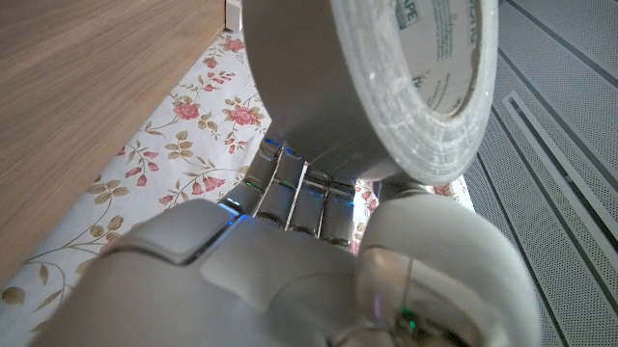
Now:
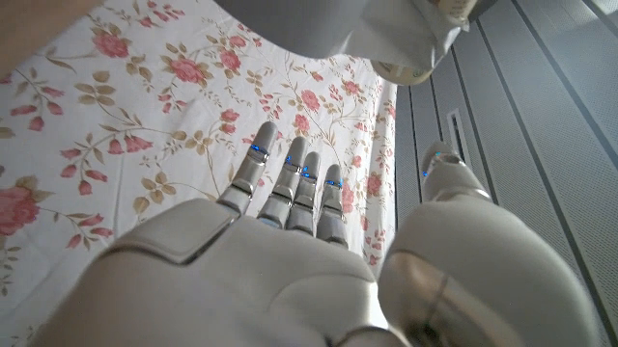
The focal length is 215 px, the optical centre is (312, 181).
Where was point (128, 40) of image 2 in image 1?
[198, 104]
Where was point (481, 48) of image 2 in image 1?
[522, 22]
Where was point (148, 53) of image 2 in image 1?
[212, 110]
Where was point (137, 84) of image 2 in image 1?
[207, 135]
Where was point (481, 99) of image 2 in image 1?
[541, 71]
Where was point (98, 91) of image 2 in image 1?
[181, 147]
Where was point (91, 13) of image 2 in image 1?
[171, 93]
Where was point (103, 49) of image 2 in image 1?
[181, 115]
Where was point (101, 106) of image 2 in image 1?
[184, 158]
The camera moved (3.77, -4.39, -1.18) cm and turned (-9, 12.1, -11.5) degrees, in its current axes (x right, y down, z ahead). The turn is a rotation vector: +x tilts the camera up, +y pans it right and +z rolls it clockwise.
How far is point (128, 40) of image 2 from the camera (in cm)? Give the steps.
Same point in image 1: (198, 104)
Lens distortion: small, but non-square pixels can throw off triangulation
Depth ~ 40.6 cm
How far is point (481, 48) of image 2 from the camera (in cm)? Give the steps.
Same point in image 1: (522, 22)
Lens distortion: small, but non-square pixels can throw off triangulation
Depth ~ 163.1 cm
